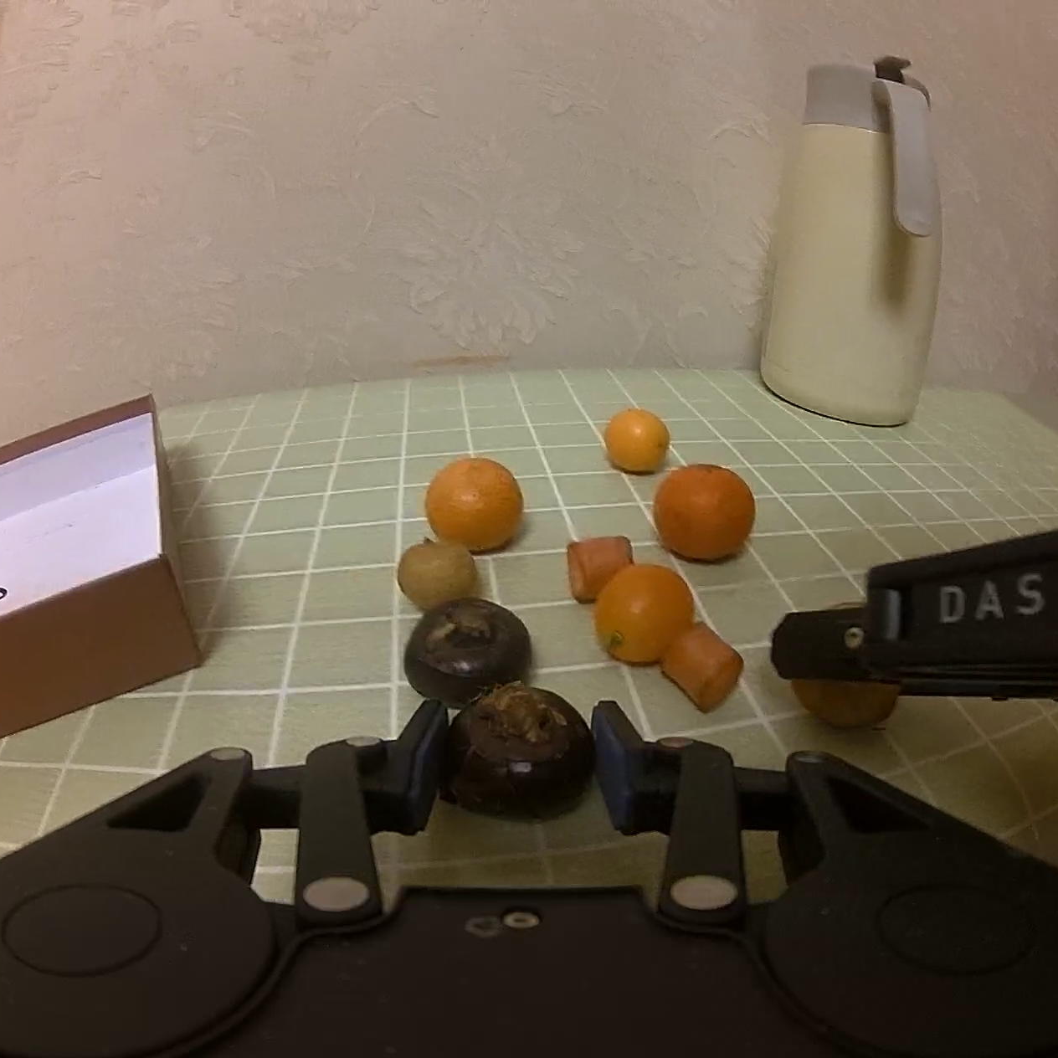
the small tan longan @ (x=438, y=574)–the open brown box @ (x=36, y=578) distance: 212 millimeters
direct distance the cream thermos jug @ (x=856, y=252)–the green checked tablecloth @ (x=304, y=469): 373 millimeters
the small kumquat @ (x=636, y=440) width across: 35 millimeters
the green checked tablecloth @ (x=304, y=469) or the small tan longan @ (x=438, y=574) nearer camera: the small tan longan
